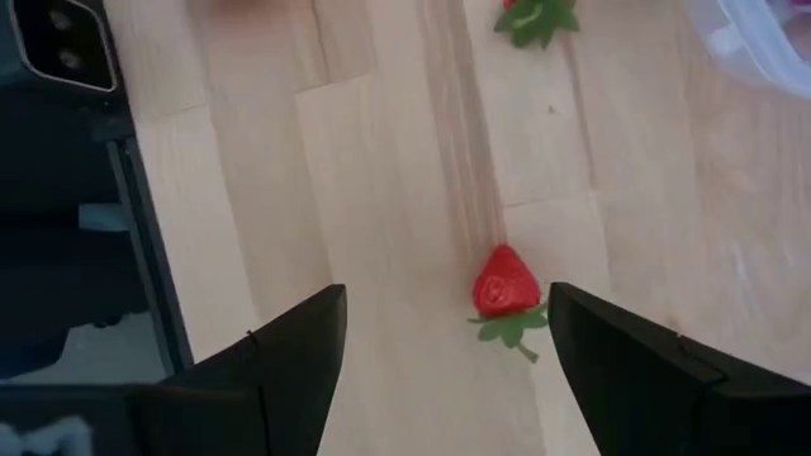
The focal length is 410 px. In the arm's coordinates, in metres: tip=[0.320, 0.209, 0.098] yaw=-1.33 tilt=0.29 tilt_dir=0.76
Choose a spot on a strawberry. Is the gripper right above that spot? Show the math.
Strawberry: pixel (503, 281)
Spot straight below the gripper: (457, 245)
Error right in the picture ≈ 0.021 m
Error up in the picture ≈ -0.013 m
Picture right, in the arm's axes = (cos(yaw), sin(yaw)) = (cos(-1.33), sin(-1.33)) = (0.238, -0.971)
Picture up, in the arm's axes = (-sin(yaw), cos(yaw)) = (0.971, 0.238)
Move = error right * picture right + error up * picture up = 0.021 * (0.238, -0.971) + (-0.013) * (0.971, 0.238) = (-0.008, -0.023) m
New position = tip + move = (0.320, 0.209) + (-0.008, -0.023) = (0.312, 0.186) m
Distance to move = sqrt((-0.008)^2 + (-0.023)^2) = 0.024 m
Lined up (within 0.02 m)? 0.024 >= 0.02, so no
